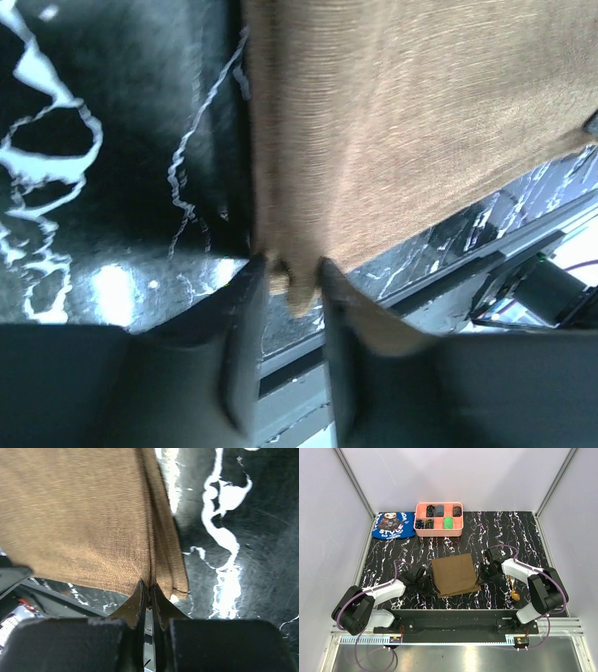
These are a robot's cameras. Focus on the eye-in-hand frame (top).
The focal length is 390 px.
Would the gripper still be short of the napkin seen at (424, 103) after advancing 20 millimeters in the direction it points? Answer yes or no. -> yes
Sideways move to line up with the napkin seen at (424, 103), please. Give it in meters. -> About 0.050 meters right, I think.
